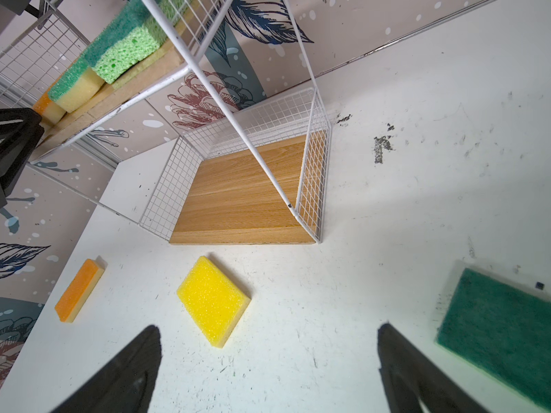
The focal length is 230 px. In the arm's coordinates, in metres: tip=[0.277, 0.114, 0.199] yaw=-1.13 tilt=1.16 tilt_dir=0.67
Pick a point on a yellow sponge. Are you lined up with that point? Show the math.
Yellow sponge: at (215, 303)
Spot straight below the gripper: (354, 363)
Offset right in the picture ≈ -0.169 m
Offset up in the picture ≈ 0.070 m
Picture right, in the arm's axes = (cos(yaw), sin(yaw)) = (cos(-1.13), sin(-1.13)) = (0.427, -0.904)
Picture up, in the arm's axes = (-sin(yaw), cos(yaw)) = (0.904, 0.427)
Move = offset right × picture right + offset up × picture up = -0.169 × (0.427, -0.904) + 0.070 × (0.904, 0.427) = (-0.009, 0.183) m
Target = tip + move = (0.277, 0.114) + (-0.009, 0.183) = (0.268, 0.297) m
Distance to move = √((-0.009)² + 0.183²) = 0.183 m
Lined up (within 0.02 m)? 0.183 ≥ 0.02, so no
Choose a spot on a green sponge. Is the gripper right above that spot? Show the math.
Green sponge: at (528, 340)
Spot straight below the gripper: (354, 363)
Offset right in the picture ≈ 0.132 m
Offset up in the picture ≈ 0.008 m
Picture right, in the arm's axes = (cos(yaw), sin(yaw)) = (cos(-1.13), sin(-1.13)) = (0.427, -0.904)
Picture up, in the arm's axes = (-sin(yaw), cos(yaw)) = (0.904, 0.427)
Move = offset right × picture right + offset up × picture up = 0.132 × (0.427, -0.904) + 0.008 × (0.904, 0.427) = (0.064, -0.116) m
Target = tip + move = (0.277, 0.114) + (0.064, -0.116) = (0.341, -0.002) m
Distance to move = √(0.064² + (-0.116)²) = 0.132 m
Lined up (within 0.02 m)? 0.132 ≥ 0.02, so no
